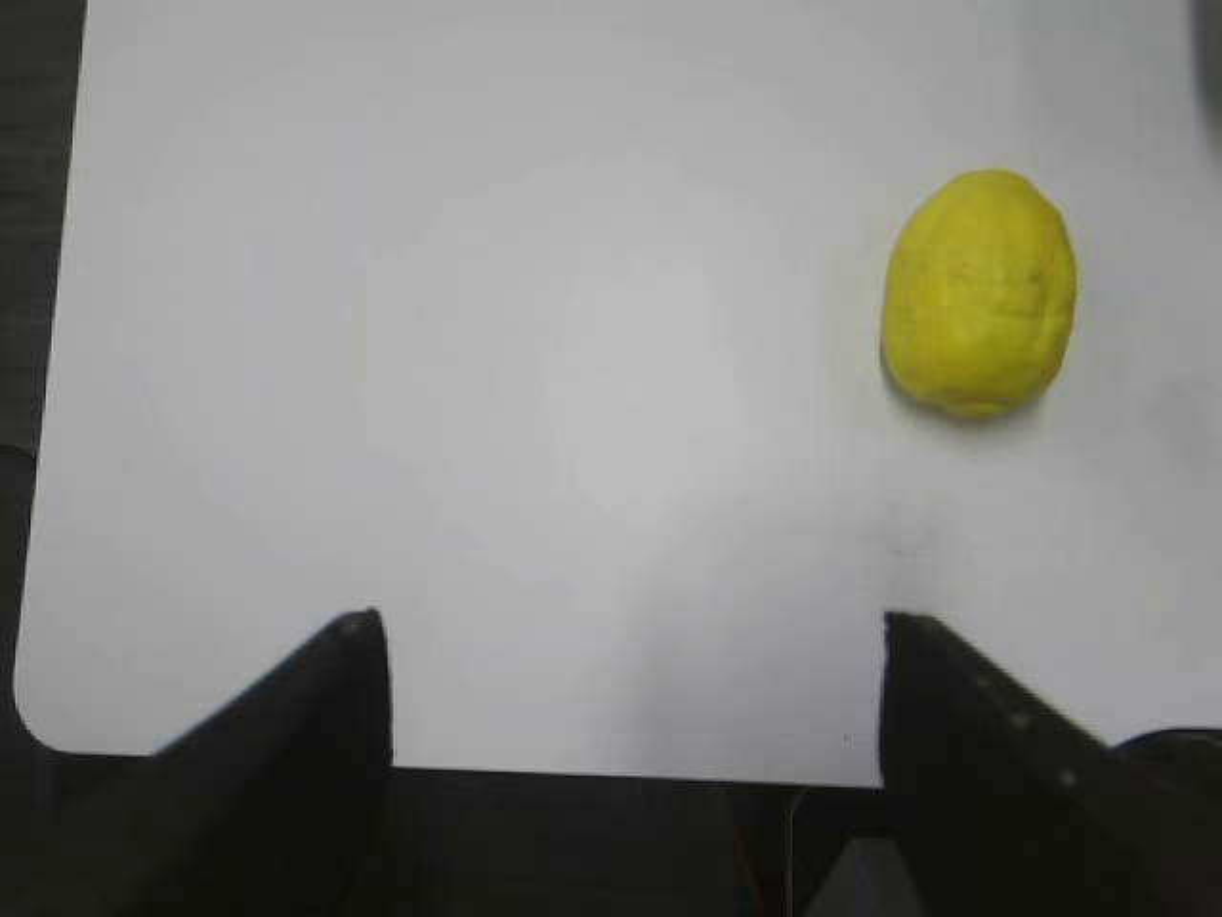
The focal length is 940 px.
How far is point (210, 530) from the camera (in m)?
0.369
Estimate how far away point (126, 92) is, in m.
0.409
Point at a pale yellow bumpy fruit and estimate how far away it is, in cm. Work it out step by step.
Position in the image: (982, 276)
Opposite edges: (968, 415), (994, 170)
Size in the image = sqrt((994 - 968)^2 + (415 - 170)^2) = 246 px
Physical size ≈ 7.5 cm
Depth = focal length * physical size / size in the image = 940 * 7.5 / 246 = 28.7 cm
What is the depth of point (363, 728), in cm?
10.9
